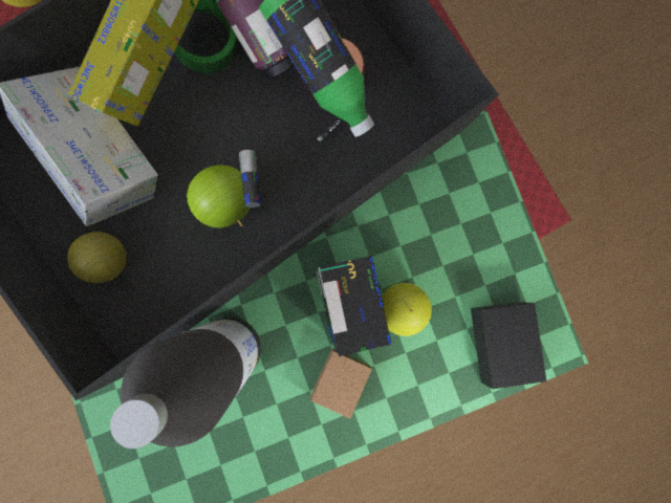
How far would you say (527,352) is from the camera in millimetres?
556

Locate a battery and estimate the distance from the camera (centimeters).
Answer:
(250, 178), 50.8 centimeters

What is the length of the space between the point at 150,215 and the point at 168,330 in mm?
201

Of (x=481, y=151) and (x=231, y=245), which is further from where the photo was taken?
(x=481, y=151)

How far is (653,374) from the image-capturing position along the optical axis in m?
1.23

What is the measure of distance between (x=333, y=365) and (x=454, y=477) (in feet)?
2.84

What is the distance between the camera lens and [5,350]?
112.0 centimetres

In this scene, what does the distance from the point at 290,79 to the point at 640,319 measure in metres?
1.27

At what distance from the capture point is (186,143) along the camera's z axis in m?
0.59

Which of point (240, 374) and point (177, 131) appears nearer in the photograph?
point (240, 374)

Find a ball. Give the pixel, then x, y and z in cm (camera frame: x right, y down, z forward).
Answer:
[96,257], at (-29.5, 0.7, 50.4)

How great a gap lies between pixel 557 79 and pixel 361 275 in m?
1.23

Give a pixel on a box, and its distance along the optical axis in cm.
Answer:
(353,306), 43.9 cm

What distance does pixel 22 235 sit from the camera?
0.55 m

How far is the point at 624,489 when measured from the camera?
3.931ft

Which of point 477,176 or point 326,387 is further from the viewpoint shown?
point 477,176

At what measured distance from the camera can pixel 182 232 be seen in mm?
575

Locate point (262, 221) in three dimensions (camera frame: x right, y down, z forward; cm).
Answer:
(-10.5, -4.3, 58.4)

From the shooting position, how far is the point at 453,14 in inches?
50.78

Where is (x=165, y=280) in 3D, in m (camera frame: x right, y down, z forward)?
(-0.238, 0.040, 0.568)
